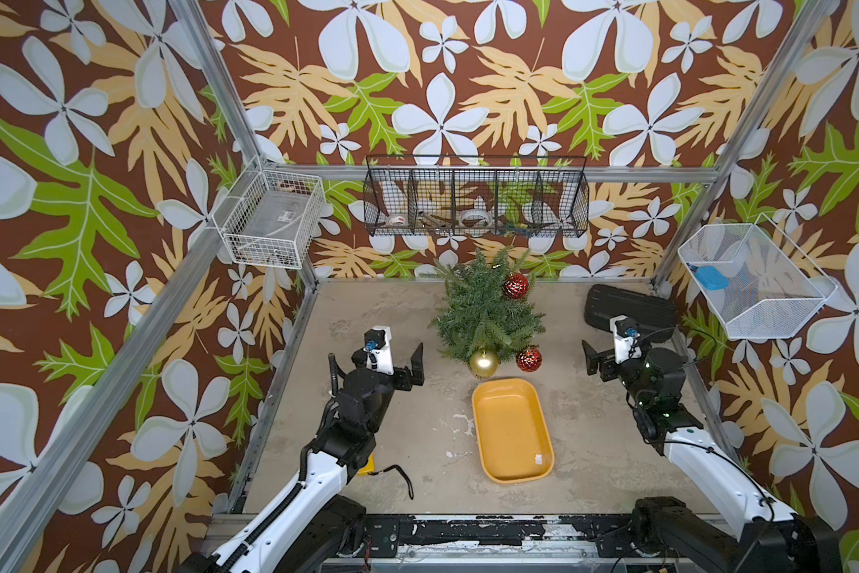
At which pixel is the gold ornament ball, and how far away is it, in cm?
(483, 362), 73.0 cm
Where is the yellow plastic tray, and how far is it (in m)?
(515, 447), 0.858 m
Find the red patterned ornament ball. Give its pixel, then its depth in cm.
(516, 285), 73.5 cm
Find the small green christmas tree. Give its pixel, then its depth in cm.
(474, 311), 78.2 cm
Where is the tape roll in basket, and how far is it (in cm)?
(482, 216), 99.5 cm
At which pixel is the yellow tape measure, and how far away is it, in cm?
(410, 489), 81.6 cm
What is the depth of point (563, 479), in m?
0.835
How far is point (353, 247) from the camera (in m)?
1.170
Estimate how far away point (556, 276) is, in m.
1.272
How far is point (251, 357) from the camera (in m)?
0.923
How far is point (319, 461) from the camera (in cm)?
55.2
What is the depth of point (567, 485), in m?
0.826
